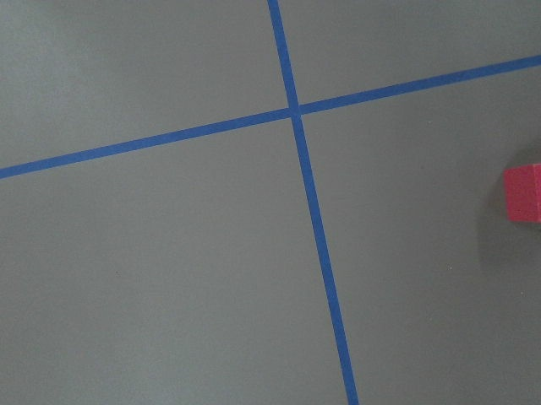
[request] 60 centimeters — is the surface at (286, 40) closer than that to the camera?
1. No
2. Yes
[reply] 2.
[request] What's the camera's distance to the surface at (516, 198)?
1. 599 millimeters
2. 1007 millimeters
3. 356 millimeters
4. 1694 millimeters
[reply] 3.
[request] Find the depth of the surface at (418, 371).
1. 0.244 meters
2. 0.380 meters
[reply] 2.
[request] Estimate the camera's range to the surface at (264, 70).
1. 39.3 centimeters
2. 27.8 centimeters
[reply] 1.
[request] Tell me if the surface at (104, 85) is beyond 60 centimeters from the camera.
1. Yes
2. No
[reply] 2.
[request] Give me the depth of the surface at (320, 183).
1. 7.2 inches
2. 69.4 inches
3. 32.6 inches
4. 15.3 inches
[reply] 4.
